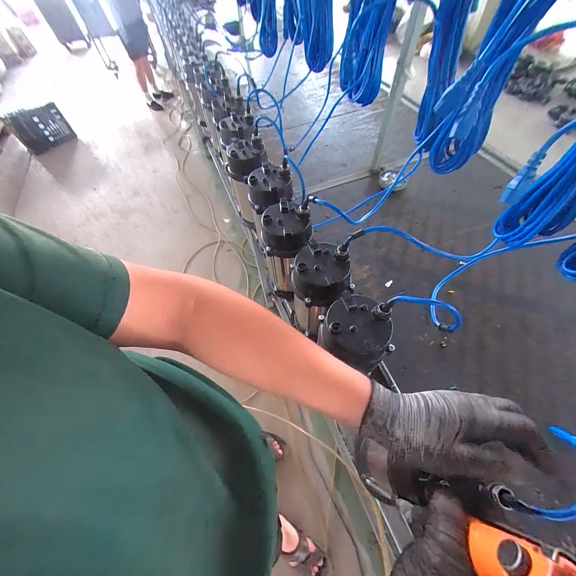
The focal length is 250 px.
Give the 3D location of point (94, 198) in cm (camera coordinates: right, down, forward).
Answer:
(-170.1, -78.9, 219.6)

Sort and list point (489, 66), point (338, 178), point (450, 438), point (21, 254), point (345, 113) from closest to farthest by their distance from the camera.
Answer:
1. point (21, 254)
2. point (450, 438)
3. point (489, 66)
4. point (338, 178)
5. point (345, 113)

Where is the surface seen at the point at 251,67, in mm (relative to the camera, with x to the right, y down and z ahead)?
(-176, -1070, 1214)

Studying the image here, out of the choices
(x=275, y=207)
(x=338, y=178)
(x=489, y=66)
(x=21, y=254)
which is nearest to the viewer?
(x=21, y=254)

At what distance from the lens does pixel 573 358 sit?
60.8cm

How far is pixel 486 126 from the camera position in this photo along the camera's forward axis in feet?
1.487

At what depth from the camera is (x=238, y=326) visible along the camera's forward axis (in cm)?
28.9

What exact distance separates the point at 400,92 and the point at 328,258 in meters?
0.682

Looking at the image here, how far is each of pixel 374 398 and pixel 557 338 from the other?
2.269ft

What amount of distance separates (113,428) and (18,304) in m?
0.107

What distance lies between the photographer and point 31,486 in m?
0.141

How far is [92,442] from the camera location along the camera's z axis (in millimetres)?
172

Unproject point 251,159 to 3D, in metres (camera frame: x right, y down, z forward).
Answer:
(-0.098, -0.347, 0.675)

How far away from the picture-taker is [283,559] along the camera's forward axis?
1.013 meters

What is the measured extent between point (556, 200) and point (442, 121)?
0.250 m

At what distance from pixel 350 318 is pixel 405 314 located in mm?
370

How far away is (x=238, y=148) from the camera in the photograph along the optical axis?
0.709 metres

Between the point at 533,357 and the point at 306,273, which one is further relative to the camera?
the point at 533,357

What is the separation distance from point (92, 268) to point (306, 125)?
4.089 ft

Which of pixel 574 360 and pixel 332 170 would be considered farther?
pixel 332 170

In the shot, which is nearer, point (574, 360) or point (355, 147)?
point (574, 360)

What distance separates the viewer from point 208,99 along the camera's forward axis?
0.866 meters

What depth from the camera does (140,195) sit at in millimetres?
2020
